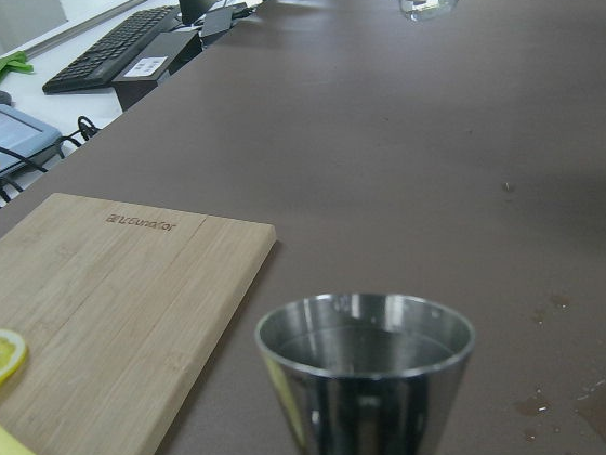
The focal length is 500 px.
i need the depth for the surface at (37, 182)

55.3 centimeters

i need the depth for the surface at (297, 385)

10.4 centimeters

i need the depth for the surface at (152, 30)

112.8 centimeters

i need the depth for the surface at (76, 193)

53.1 centimeters

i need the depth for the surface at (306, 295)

38.4 centimeters

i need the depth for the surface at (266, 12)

93.3 centimeters

